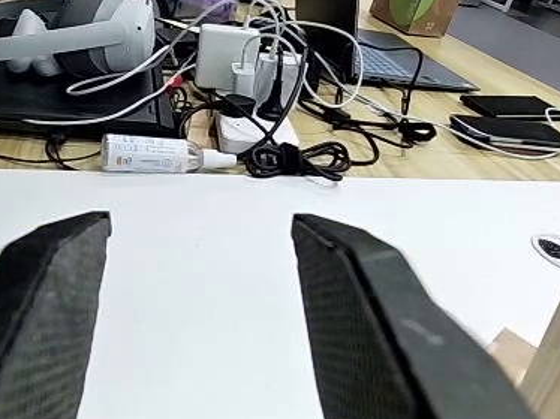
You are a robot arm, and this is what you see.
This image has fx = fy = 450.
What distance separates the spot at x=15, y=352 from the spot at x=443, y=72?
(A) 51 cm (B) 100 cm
B
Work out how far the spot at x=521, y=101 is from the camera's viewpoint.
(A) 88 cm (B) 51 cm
A
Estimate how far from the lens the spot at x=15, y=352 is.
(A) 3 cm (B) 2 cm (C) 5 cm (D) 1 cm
C
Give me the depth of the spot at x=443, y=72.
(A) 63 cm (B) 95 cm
B
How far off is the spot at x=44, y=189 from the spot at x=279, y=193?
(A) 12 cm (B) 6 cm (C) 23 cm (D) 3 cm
C
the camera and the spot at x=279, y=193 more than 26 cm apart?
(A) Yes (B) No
A
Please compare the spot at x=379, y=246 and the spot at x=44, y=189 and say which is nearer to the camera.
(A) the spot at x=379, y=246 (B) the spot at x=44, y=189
A
